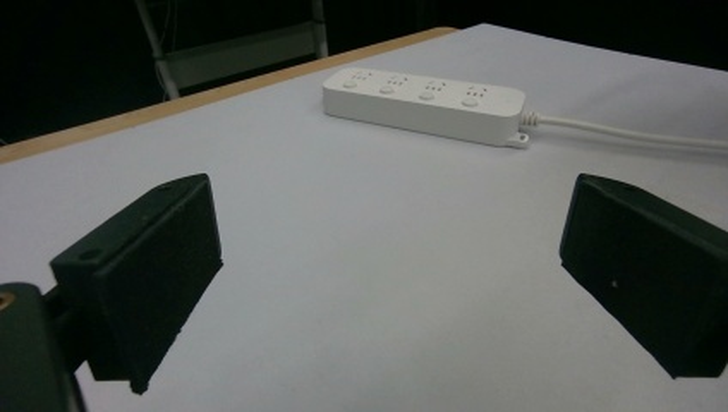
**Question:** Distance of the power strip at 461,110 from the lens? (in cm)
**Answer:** 34

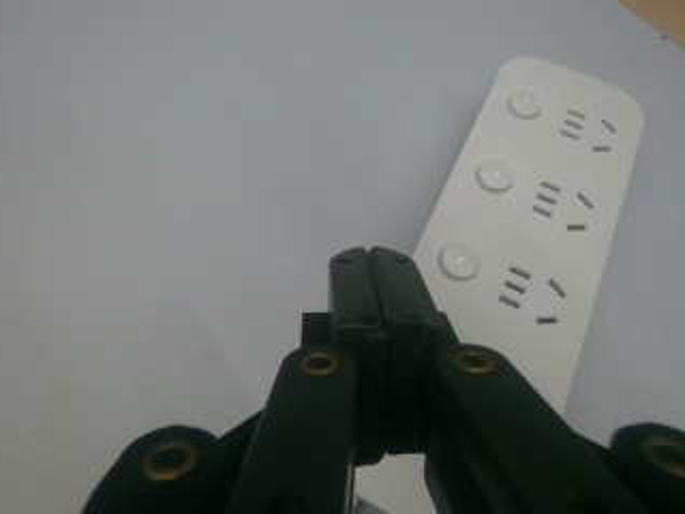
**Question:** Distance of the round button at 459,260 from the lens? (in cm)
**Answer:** 17

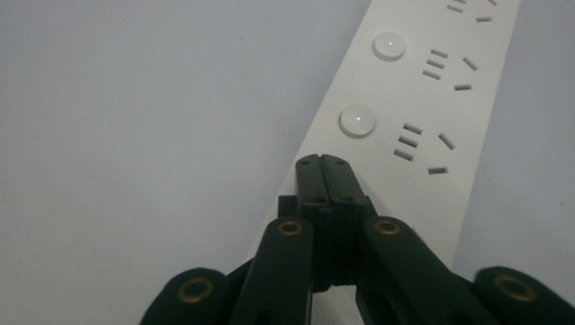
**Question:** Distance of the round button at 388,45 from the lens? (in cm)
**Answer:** 13

